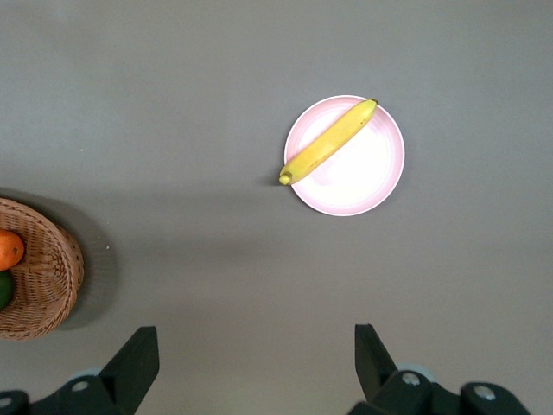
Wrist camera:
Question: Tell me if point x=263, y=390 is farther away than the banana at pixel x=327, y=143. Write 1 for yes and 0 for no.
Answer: 1

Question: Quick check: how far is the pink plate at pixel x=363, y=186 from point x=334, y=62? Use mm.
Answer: I get 210 mm.

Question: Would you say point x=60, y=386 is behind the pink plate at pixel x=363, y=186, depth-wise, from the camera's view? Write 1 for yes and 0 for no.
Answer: 1

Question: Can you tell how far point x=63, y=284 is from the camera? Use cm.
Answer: Depth: 60.1 cm.

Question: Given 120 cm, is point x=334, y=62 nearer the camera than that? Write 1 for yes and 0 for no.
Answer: 1

